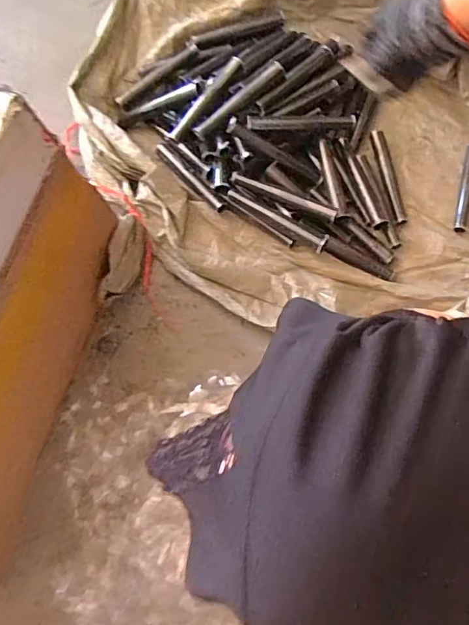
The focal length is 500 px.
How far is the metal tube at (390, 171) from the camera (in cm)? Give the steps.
Endpoints: (375, 129), (402, 224)
Physical span ≈ 14.7 cm
Span in the image = sqrt((402 - 375)^2 + (224 - 129)^2) = 99 px
Distance = focal length * physical span / span in the image = 500 * 14.7 / 99 = 74.2 cm
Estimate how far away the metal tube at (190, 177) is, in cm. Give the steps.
Endpoints: (156, 145), (222, 210)
Physical span ≈ 13.2 cm
Span in the image = sqrt((222 - 156)^2 + (210 - 145)^2) = 93 px
Distance = focal length * physical span / span in the image = 500 * 13.2 / 93 = 71.0 cm
